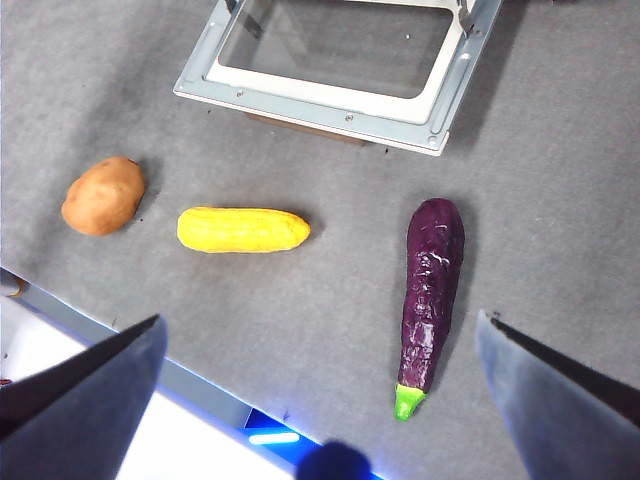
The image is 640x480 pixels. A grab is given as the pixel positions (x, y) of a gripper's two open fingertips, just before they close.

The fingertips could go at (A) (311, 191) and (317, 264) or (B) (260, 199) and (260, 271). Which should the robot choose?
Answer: B

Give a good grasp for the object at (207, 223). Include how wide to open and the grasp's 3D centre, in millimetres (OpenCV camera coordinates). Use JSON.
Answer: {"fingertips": [[243, 266], [253, 206]], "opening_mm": 59, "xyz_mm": [-75, -3, 428]}

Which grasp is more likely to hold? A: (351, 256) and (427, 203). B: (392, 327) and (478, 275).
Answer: B

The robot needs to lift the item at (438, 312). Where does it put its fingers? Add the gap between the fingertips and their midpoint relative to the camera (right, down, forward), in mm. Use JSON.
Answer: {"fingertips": [[395, 304], [469, 312]], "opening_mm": 57, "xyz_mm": [80, 54, 352]}

